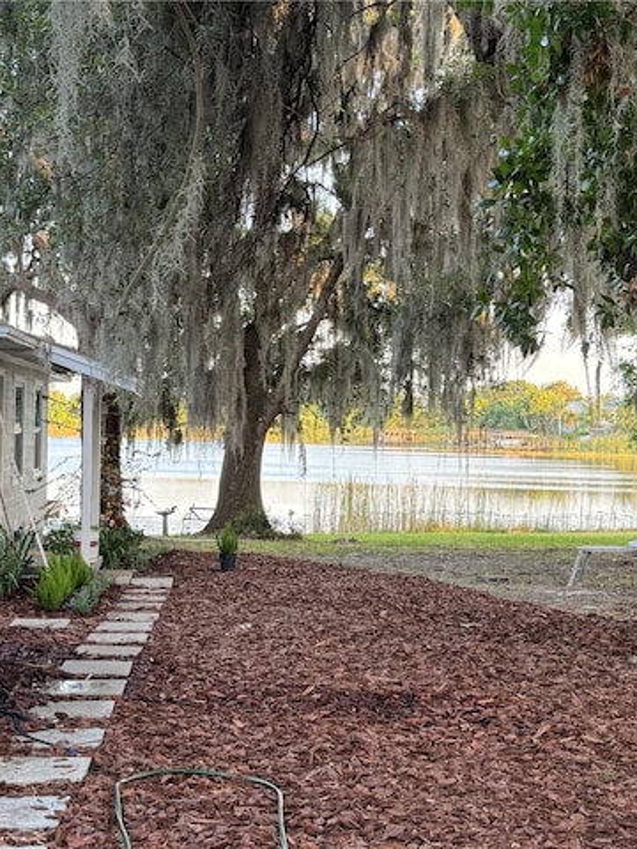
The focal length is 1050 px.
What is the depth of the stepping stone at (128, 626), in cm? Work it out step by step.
Opposite edges: (96, 626), (153, 626)
Physical size ~ 36.5 cm
Apparent size = 153 - 96 = 57 px
Depth = focal length * physical size / apparent size = 1050 * 36.5 / 57 = 672.4 cm
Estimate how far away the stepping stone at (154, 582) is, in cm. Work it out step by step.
Opposite edges: (130, 582), (173, 582)
Physical size ~ 37.4 cm
Apparent size = 173 - 130 = 43 px
Depth = focal length * physical size / apparent size = 1050 * 37.4 / 43 = 913.3 cm
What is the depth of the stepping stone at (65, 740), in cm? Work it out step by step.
Opposite edges: (14, 738), (104, 735)
Physical size ~ 35.5 cm
Apparent size = sqrt((104 - 14)**2 + (738 - 735)**2) = 90 px
Depth = focal length * physical size / apparent size = 1050 * 35.5 / 90 = 414.2 cm
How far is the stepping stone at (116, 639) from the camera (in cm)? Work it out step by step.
Opposite edges: (83, 639), (148, 639)
Physical size ~ 39.4 cm
Apparent size = 148 - 83 = 65 px
Depth = focal length * physical size / apparent size = 1050 * 39.4 / 65 = 636.5 cm
